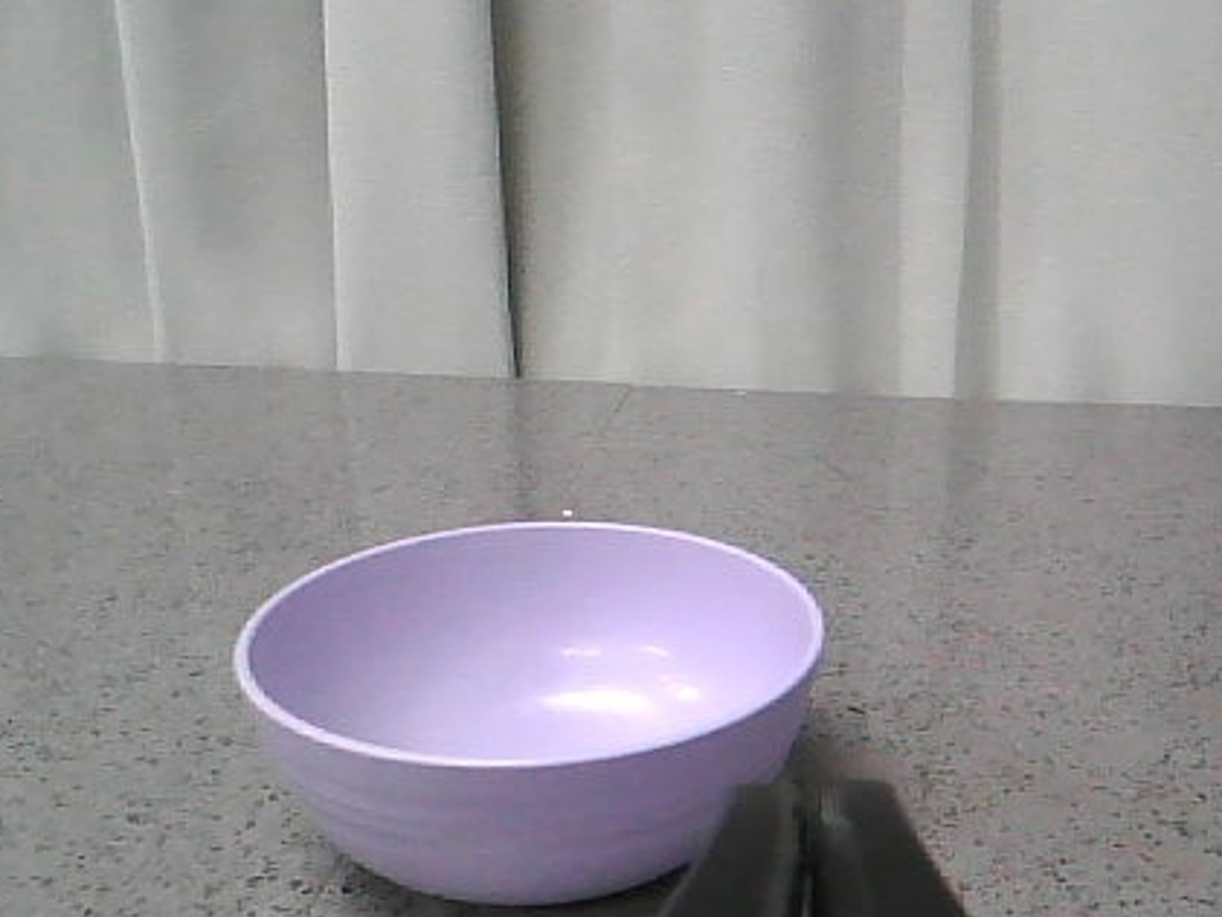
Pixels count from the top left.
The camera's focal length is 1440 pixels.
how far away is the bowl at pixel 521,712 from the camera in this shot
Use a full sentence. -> In this image, the depth of the bowl at pixel 521,712 is roughly 38.0 centimeters.
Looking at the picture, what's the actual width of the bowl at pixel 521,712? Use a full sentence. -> The bowl at pixel 521,712 has a width of 11.2 centimeters.
